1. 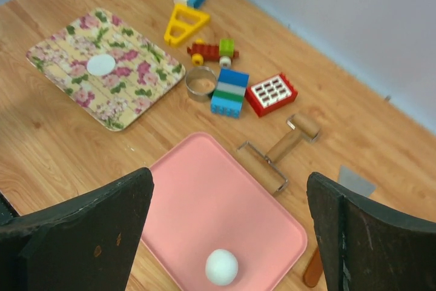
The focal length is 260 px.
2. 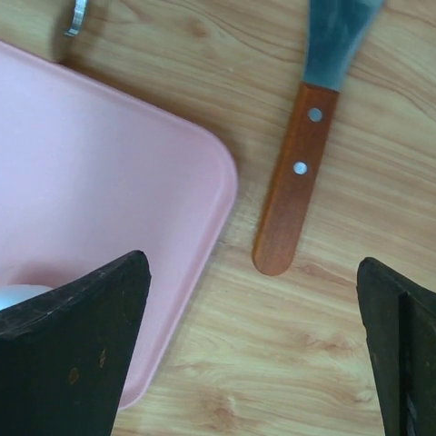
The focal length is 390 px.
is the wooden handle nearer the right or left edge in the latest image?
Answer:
Right
